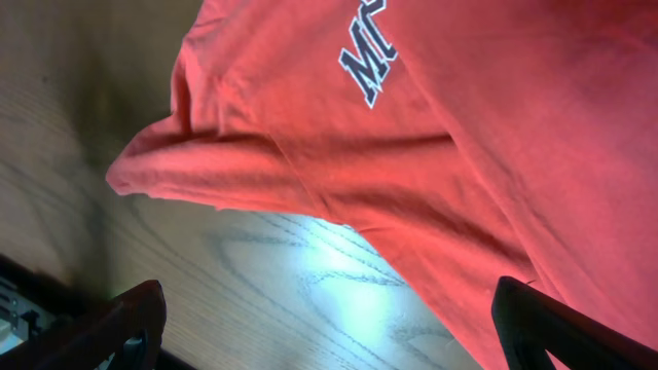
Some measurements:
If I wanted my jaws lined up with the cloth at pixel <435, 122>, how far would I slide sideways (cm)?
7.7 centimetres right
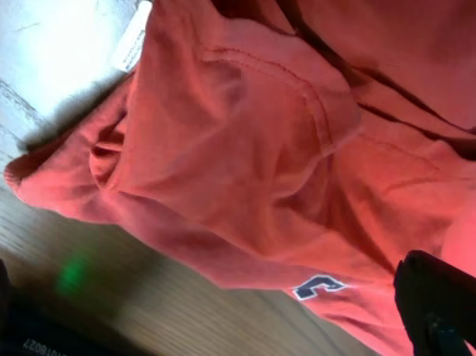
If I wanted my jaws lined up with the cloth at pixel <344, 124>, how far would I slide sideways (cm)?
5.6 centimetres right
